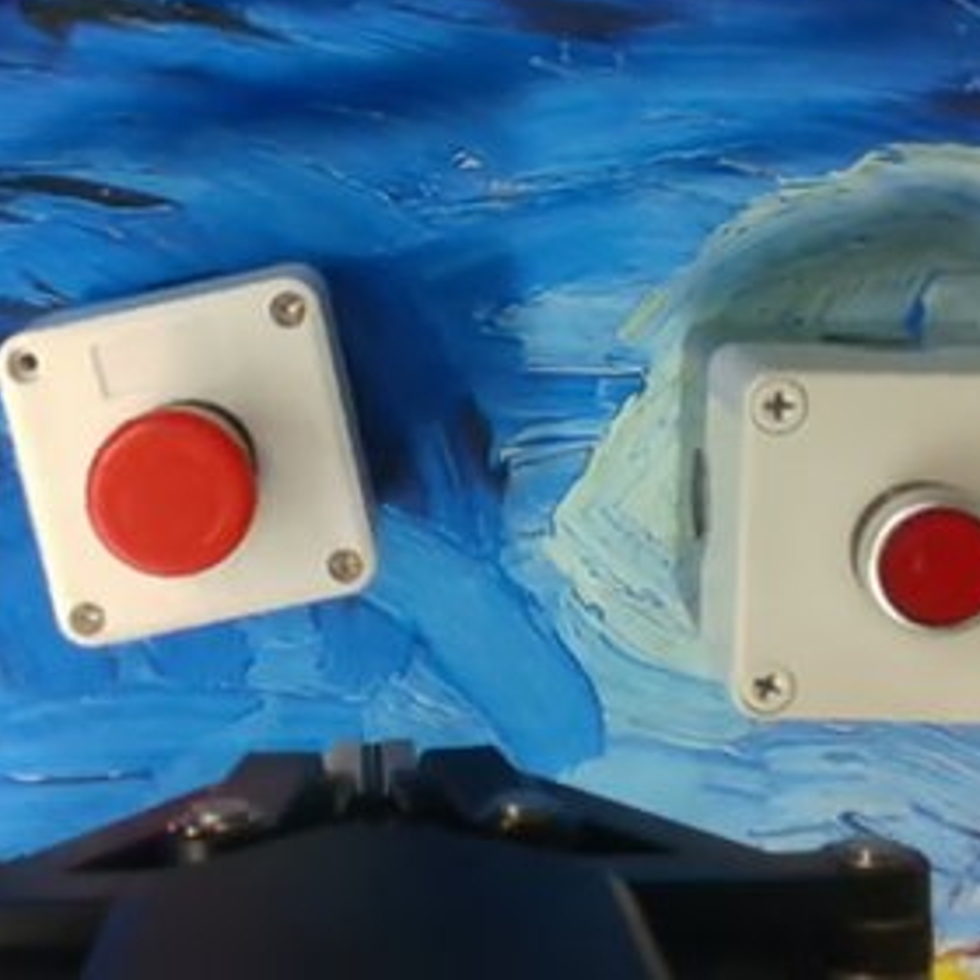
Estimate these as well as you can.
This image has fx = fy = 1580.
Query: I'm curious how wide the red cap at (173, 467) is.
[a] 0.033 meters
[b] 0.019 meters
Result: a
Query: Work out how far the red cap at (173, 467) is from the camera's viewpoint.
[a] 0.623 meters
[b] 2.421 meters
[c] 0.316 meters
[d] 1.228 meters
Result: c
